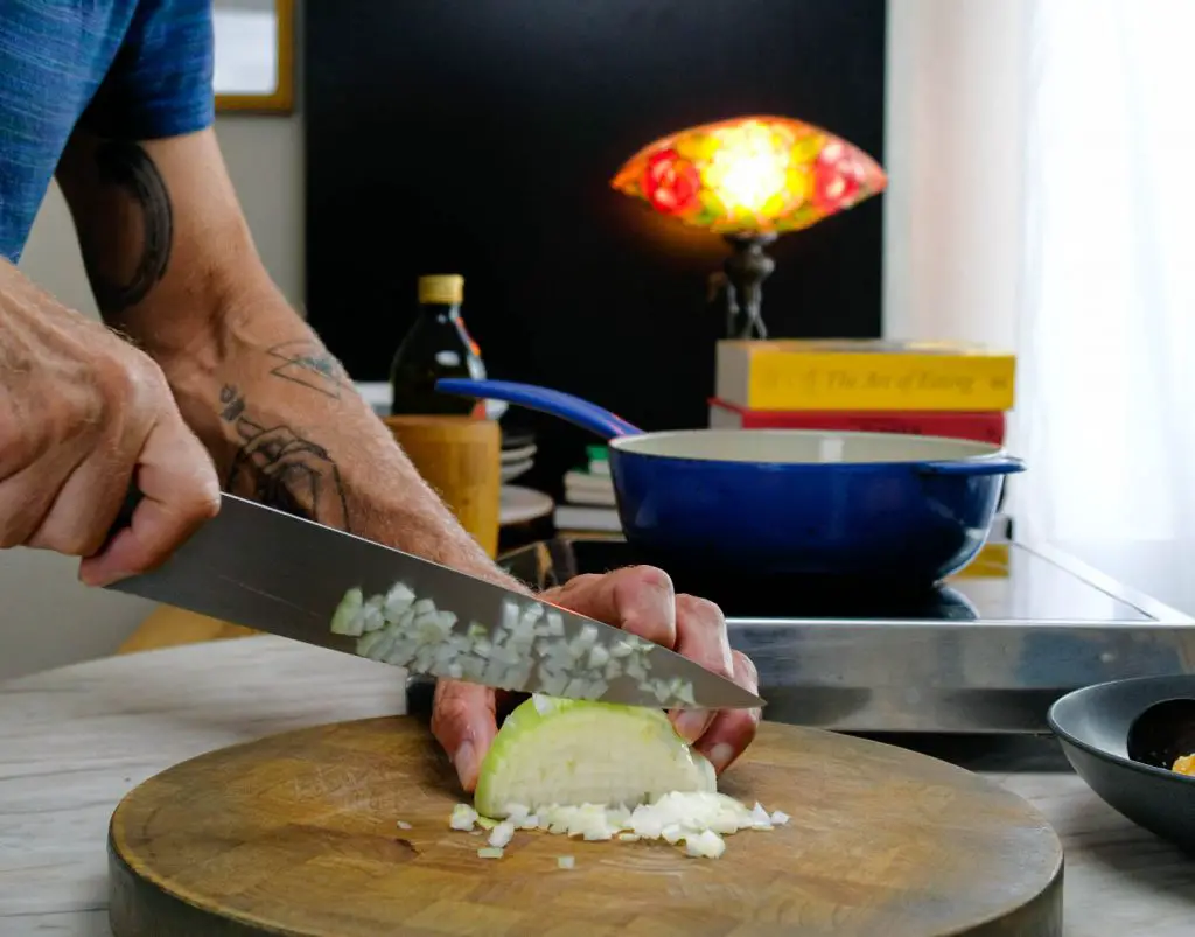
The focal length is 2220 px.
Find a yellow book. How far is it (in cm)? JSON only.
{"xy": [864, 376], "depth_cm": 166.5}
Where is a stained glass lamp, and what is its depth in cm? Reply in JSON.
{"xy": [749, 193], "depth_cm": 205.4}
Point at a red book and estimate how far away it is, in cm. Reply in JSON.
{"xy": [862, 421], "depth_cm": 167.3}
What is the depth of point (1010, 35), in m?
2.159
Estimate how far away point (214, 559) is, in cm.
95.4
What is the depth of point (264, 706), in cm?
114.5
